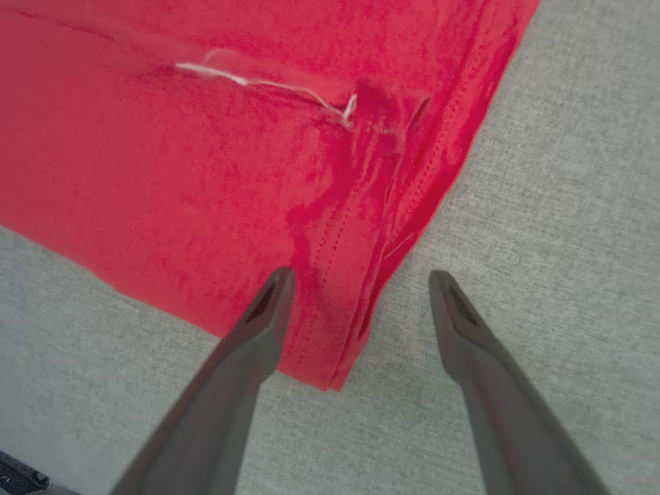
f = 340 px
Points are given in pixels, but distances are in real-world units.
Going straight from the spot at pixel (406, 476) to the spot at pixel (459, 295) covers 0.089 meters.
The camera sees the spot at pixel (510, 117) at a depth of 0.113 meters.
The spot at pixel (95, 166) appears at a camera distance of 0.135 meters.
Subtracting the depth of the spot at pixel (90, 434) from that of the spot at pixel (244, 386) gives -0.091 meters.
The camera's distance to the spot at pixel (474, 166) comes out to 0.116 meters.
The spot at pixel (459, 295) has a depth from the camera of 0.092 meters.
